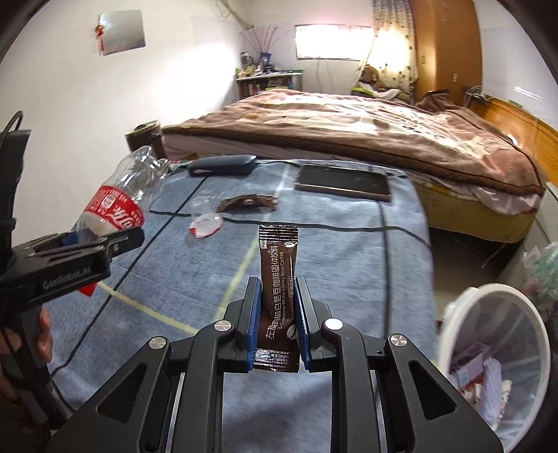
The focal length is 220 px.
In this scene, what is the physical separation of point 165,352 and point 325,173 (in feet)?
1.15

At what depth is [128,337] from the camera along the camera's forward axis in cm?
17.0

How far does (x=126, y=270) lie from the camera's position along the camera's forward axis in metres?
0.24

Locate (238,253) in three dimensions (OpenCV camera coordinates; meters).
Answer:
(-0.040, 0.025, 0.248)

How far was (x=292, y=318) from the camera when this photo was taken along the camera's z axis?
0.10m

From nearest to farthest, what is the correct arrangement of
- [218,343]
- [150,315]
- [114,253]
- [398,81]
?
[218,343], [114,253], [150,315], [398,81]

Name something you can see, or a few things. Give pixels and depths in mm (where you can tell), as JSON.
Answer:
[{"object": "blue-clothed counter", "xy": [349, 244], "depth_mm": 235}, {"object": "torn wrapper", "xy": [249, 203], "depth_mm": 302}, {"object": "white waste bin", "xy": [464, 314]}, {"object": "brown coffee sachet", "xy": [278, 279], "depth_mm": 108}]

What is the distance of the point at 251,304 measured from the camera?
9.2 centimetres

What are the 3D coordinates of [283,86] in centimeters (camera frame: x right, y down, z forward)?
(12.1, -166.5, 205.2)

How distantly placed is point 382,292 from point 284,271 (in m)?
0.13

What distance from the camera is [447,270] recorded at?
0.71 metres

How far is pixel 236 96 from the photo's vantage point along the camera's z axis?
2173mm

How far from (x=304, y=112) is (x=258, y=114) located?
24.1 cm

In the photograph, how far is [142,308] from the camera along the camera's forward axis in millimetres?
197

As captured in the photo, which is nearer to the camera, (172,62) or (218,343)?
(218,343)

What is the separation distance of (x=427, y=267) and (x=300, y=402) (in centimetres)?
19.3

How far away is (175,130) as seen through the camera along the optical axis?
71.3 cm

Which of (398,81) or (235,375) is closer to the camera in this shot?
(235,375)
